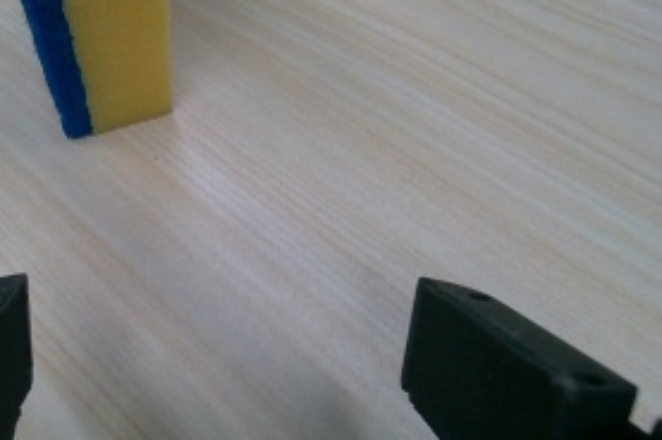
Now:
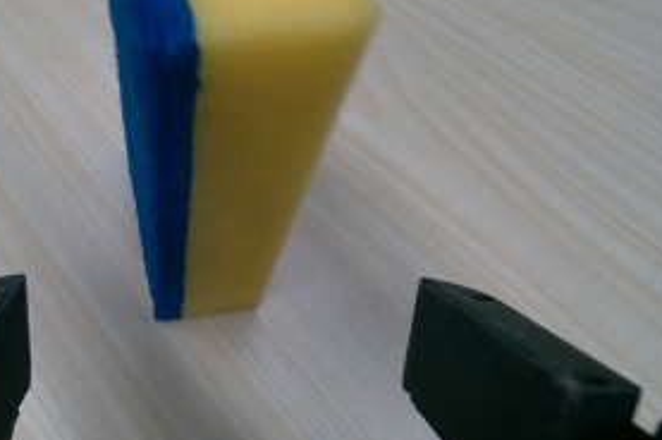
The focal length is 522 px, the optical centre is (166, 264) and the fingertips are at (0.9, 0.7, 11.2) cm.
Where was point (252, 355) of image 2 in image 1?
[171, 155]
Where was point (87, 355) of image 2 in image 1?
out of view
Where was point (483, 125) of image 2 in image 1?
out of view
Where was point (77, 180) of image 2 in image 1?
out of view
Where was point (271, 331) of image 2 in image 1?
[188, 130]
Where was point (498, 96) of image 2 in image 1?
out of view
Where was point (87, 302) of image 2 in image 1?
out of view
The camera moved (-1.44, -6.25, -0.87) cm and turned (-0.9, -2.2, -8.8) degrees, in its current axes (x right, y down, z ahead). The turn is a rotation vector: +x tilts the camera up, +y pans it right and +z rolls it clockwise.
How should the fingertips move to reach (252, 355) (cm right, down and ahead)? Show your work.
Match in image 1: (171, 155)
Lens distortion: small
Corrected for the turn = (171, 155) rotated by (0.9, 2.2, 8.8) degrees = (208, 150)
Disparity in y = 150 − 355 = -205 px
Pixels from centre = 150 − 264 = -114 px
Depth = (focal length × move down − pixels from centre × move ahead) ÷ disparity = (522 × (-6.25) − (-114) × (-0.87)) ÷ (-205) = (-3262.5 − 99.18) ÷ (-205) = -3361.68 ÷ (-205) = 16.4 cm
Right of the camera = (x − centre x) × depth ÷ focal length = (252 − 166) × 16.4 ÷ 522 = 2.7 cm
Down from the camera = (y − centre y) × depth ÷ focal length = (355 − 264) × 16.4 ÷ 522 = 2.9 cm
Offset = (right, down, depth) − fingertips = (2.7, 2.9, 16.4) − (0.9, 0.7, 11.2) = (1.8, 2.2, 5.2) cm
Is that point where the fingertips would close? no
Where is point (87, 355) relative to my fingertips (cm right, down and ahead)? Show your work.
Match in image 1: out of view, so can't triangulate
Depth ≈ 16.4 cm
Right of the camera = (x − centre x) × depth ÷ focal length = (87 − 166) × 16.4 ÷ 522 = -2.5 cm
Down from the camera = (y − centre y) × depth ÷ focal length = (355 − 264) × 16.4 ÷ 522 = 2.9 cm
Offset = (right, down, depth) − fingertips = (-2.5, 2.9, 16.4) − (0.9, 0.7, 11.2) = (-3.4, 2.2, 5.2) cm
Is that point where the fingertips would close? no
